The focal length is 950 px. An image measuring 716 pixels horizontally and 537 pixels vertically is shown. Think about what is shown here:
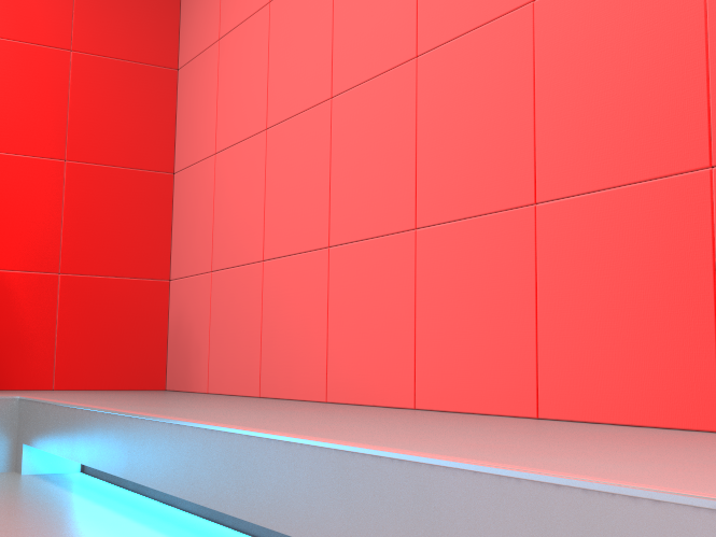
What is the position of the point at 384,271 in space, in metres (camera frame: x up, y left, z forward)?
(-0.01, -0.08, 2.80)

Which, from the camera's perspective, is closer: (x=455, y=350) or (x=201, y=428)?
(x=201, y=428)

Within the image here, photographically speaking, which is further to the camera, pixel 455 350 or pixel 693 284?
pixel 455 350

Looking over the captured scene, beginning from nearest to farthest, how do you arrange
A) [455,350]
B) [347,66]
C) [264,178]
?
[455,350]
[347,66]
[264,178]

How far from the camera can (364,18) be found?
9.85 ft

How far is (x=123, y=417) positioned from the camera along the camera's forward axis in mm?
2251

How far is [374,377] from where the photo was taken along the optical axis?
2814 millimetres

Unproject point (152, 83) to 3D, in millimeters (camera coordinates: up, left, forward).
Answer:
(861, 956, 4419)

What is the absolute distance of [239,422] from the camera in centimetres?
191

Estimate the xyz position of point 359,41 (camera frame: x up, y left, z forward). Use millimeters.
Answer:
(723, -3, 3022)

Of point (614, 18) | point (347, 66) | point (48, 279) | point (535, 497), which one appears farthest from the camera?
point (48, 279)

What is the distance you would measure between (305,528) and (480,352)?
1.04 metres

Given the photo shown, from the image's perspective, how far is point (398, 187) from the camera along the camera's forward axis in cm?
276

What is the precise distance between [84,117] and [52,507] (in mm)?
2256

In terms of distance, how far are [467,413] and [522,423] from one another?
417mm

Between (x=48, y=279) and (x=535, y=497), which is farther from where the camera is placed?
(x=48, y=279)

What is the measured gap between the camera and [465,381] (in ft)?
7.99

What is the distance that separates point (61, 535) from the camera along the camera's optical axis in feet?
6.68

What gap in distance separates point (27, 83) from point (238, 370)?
5.29ft

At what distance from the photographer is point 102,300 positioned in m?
4.22

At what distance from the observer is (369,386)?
283cm

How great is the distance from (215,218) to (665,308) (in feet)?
7.87

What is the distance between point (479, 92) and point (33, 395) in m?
1.97
